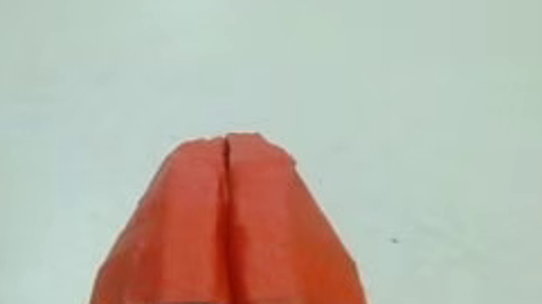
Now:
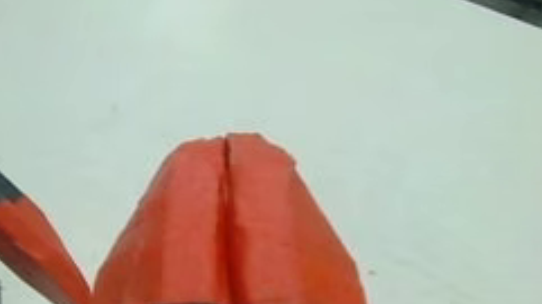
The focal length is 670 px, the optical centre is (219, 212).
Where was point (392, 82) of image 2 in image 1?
[413, 41]
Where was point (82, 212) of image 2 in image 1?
[82, 168]
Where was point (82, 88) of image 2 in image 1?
[85, 38]
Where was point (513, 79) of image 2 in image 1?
[540, 43]
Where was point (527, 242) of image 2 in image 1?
out of view
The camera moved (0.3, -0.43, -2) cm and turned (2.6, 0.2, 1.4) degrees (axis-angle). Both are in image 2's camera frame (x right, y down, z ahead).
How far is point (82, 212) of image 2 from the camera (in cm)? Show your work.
Match in image 1: (82, 168)
Lens distortion: small
Corrected for the turn = (82, 168) rotated by (-2.6, -0.2, -1.4) degrees = (79, 202)
Disparity in y = 202 - 212 = -10 px
Pixels from centre = 202 - 212 = -10 px
Depth = (focal length · move down - pixels from centre · move ahead) / disparity = (670 · (-0.43) - (-10) · (-2)) / (-10) = (-288.1 - 20) / (-10) = -308.1 / (-10) = 30.8 cm
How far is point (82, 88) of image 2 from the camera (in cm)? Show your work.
Match in image 1: (85, 38)
Lens distortion: small
Corrected for the turn = (85, 38) rotated by (-2.6, -0.2, -1.4) degrees = (80, 73)
Disparity in y = 73 - 88 = -15 px
Pixels from centre = 73 - 212 = -139 px
Depth = (focal length · move down - pixels from centre · move ahead) / disparity = (670 · (-0.43) - (-139) · (-2)) / (-15) = (-288.1 - 278) / (-15) = -566.1 / (-15) = 37.7 cm
